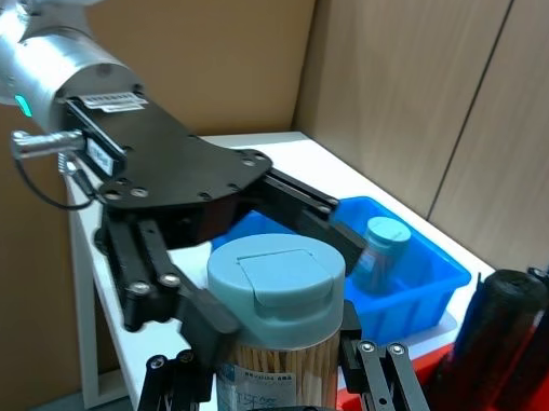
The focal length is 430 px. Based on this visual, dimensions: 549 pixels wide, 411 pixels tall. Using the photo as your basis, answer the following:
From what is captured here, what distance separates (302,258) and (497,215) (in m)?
0.535

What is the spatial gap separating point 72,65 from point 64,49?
0.058ft

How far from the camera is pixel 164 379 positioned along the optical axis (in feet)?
0.448

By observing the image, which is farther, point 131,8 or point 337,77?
point 337,77

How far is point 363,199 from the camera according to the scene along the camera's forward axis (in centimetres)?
55.7

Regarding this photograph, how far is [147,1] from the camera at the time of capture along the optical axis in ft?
2.141

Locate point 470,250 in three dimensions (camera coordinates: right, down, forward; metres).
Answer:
(0.287, 0.066, 0.631)

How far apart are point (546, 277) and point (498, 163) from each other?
274mm

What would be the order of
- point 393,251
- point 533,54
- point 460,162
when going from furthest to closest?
1. point 460,162
2. point 533,54
3. point 393,251

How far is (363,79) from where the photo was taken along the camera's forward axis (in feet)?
2.470

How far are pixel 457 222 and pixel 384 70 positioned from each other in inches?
10.89

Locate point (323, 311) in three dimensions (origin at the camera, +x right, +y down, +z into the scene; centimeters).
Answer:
(1.5, 3.3, 13.3)

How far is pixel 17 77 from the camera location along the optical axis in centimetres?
21.7

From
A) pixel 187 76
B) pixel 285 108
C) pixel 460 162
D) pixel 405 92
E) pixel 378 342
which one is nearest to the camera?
pixel 378 342

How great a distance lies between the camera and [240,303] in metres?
0.128

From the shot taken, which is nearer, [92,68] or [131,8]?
[92,68]

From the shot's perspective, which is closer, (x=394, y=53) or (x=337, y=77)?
(x=394, y=53)

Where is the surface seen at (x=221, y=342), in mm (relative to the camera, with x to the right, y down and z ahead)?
(-17, 44, 138)

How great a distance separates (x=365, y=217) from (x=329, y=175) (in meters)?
0.222

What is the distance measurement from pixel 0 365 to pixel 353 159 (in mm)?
824

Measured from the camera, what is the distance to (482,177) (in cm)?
59.7

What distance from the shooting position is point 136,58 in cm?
69.3

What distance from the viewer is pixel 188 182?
0.170 meters
